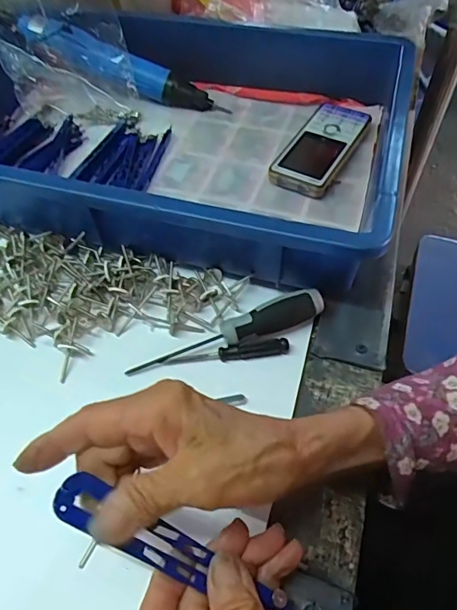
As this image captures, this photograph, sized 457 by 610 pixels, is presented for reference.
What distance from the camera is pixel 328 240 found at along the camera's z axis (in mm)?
306

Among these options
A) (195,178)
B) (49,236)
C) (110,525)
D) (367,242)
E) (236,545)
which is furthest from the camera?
(195,178)

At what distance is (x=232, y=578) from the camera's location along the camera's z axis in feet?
0.707

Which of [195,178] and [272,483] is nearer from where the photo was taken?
[272,483]

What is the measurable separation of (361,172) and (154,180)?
0.640 feet

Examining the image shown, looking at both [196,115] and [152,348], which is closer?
[152,348]

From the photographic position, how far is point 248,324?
34.0 cm

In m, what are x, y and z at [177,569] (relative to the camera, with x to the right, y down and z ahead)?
(-0.024, 0.124, 0.223)

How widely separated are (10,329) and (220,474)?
0.226m

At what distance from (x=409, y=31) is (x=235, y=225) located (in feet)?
1.721

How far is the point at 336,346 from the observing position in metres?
0.347

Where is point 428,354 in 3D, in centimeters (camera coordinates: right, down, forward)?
(41.5, 10.3, 99.1)

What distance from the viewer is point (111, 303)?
1.192 ft

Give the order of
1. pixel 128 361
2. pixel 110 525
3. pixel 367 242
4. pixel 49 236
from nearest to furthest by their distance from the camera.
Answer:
pixel 110 525, pixel 367 242, pixel 128 361, pixel 49 236

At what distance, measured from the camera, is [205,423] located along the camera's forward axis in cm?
21.8

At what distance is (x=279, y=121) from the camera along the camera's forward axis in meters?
0.512

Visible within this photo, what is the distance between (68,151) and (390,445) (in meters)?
0.413

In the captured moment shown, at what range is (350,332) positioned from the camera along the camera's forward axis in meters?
0.354

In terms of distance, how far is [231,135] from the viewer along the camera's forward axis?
0.498 metres

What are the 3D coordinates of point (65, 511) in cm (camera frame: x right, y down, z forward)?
(-7.5, 9.5, 21.9)

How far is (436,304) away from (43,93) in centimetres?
88.8

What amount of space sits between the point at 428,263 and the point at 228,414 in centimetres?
102.4

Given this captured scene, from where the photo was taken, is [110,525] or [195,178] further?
[195,178]
